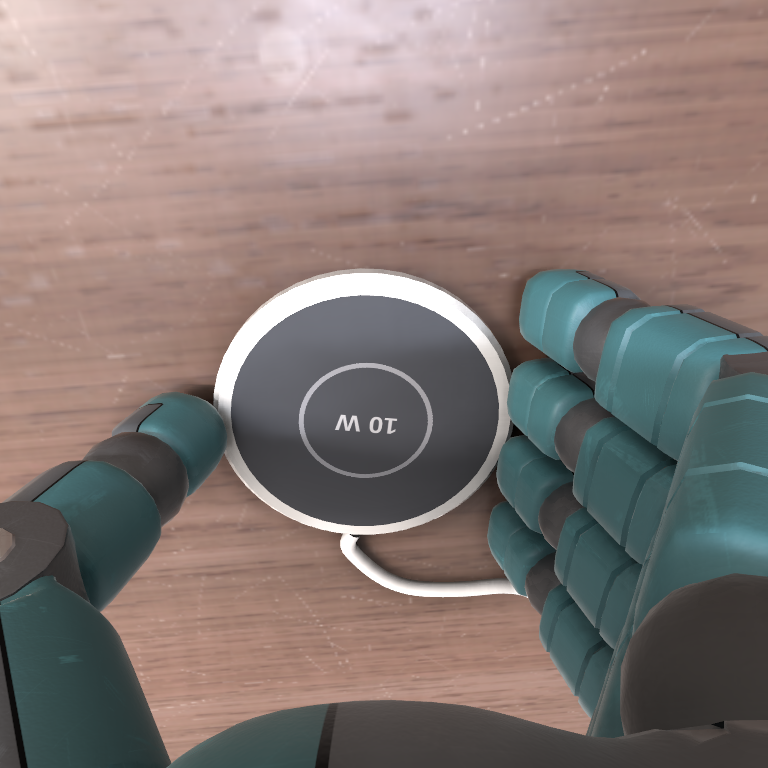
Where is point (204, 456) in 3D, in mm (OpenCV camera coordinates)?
(-53, 21, 154)

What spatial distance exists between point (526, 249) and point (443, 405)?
55 mm

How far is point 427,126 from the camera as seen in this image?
143 millimetres

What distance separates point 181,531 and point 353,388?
96mm

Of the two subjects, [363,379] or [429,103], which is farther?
[363,379]

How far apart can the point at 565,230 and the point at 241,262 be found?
98 millimetres

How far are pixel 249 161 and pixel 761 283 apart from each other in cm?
16.2

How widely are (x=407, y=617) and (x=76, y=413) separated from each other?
0.16 m

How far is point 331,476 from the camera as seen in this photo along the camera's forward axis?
0.18 metres

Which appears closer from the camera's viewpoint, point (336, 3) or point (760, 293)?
point (336, 3)

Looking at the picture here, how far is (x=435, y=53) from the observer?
0.445ft

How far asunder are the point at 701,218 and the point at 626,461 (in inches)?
3.45

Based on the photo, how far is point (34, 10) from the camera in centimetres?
12.8

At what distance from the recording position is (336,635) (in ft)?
0.77

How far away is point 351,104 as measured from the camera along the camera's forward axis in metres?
0.14

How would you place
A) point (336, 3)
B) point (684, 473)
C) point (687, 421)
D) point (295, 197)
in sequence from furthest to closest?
point (295, 197), point (336, 3), point (687, 421), point (684, 473)

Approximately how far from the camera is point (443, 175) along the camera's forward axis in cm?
14.9

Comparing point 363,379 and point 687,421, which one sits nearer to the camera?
point 687,421

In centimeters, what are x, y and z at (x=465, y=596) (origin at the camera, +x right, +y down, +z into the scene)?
(3.4, 8.8, 21.9)

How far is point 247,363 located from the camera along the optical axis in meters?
0.16

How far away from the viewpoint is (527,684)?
0.842 ft

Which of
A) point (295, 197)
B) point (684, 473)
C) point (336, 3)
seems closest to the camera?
point (684, 473)

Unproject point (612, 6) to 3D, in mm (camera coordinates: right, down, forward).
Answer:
(58, -95, 133)
